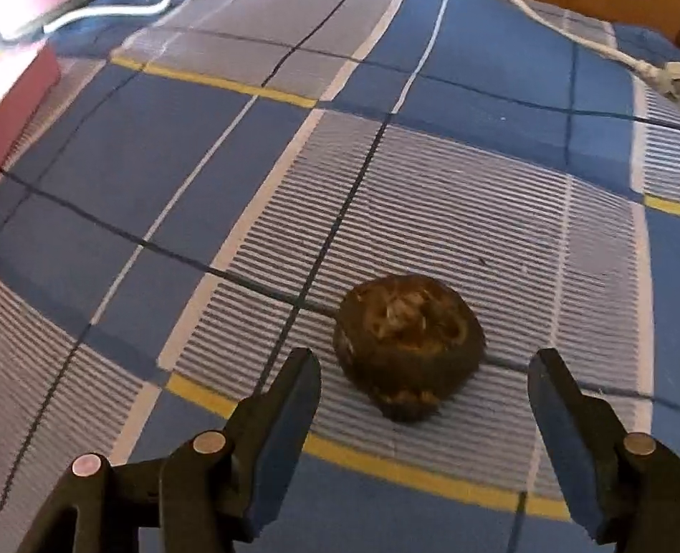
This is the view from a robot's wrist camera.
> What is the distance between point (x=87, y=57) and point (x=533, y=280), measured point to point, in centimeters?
A straight line from point (x=87, y=57) to point (x=533, y=280) would be 32.8 cm long.
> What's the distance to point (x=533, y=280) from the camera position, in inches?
Relative to the camera, point (x=533, y=280) sits at a depth of 6.4 in.
